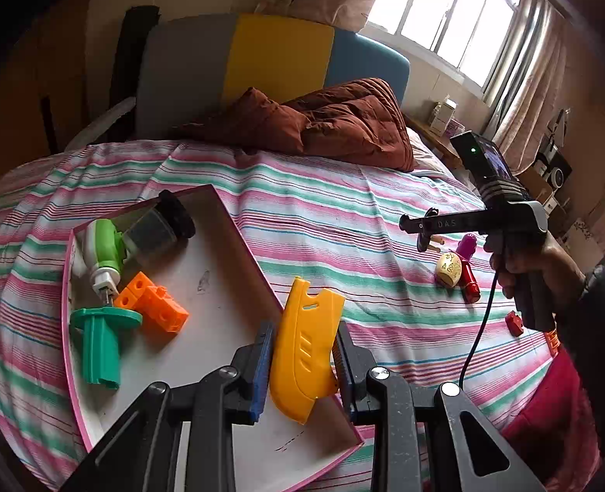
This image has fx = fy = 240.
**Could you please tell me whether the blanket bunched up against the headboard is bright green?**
No, it is reddish-brown.

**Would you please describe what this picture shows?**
A black gripper holds a yellow-orange plastic object over a shallow tray of colourful items on a striped bed, while a person's hand at the right holds a black handheld device with a cable.

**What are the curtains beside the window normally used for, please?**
They are normally used to block light and give privacy.

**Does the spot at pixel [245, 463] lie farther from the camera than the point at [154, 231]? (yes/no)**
no

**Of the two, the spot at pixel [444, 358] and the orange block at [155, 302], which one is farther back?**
The spot at pixel [444, 358] is more distant.

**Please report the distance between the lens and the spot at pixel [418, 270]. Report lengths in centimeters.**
Close to 29.5 cm.

